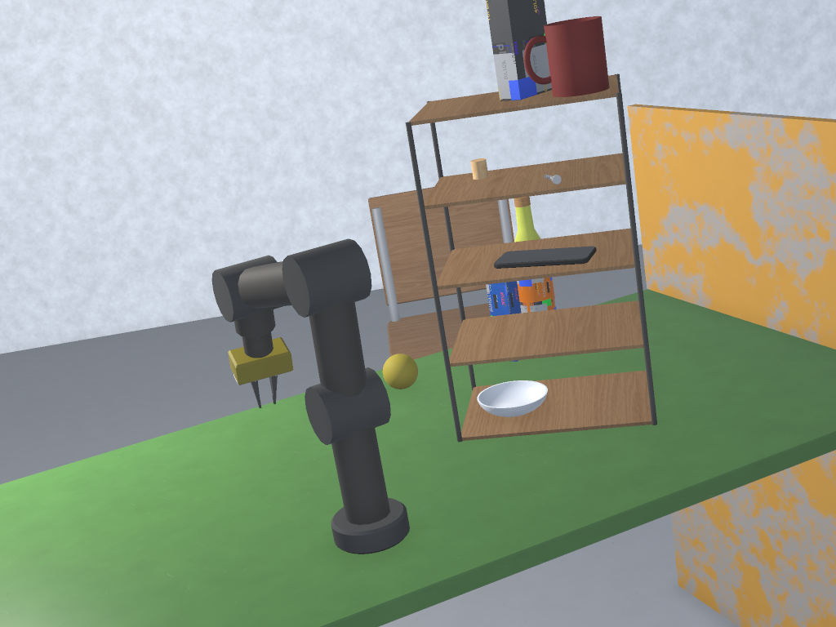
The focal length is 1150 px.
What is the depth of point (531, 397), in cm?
197.8
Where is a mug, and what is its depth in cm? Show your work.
Position in the image: (572, 57)
Edges: (560, 21), (569, 96)
Span in the image = sqrt((569 - 560)**2 + (96 - 21)**2) = 76 px
Actual span ~ 10.9 cm
Depth = focal length * actual span / span in the image = 1150 * 10.9 / 76 = 164.9 cm
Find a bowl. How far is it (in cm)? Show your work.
Position in the image: (513, 397)
Edges: (479, 403), (546, 394)
Span in the image = sqrt((546 - 479)**2 + (403 - 394)**2) = 68 px
Actual span ~ 11.6 cm
Depth = focal length * actual span / span in the image = 1150 * 11.6 / 68 = 196.2 cm
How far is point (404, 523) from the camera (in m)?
1.591
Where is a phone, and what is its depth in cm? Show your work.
Position in the image: (545, 257)
Edges: (497, 260), (594, 254)
Span in the image = sqrt((594 - 497)**2 + (260 - 254)**2) = 97 px
Actual span ~ 15.9 cm
Depth = focal length * actual span / span in the image = 1150 * 15.9 / 97 = 188.5 cm
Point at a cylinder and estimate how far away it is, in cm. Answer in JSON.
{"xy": [479, 169], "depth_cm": 189.9}
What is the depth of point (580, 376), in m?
2.059
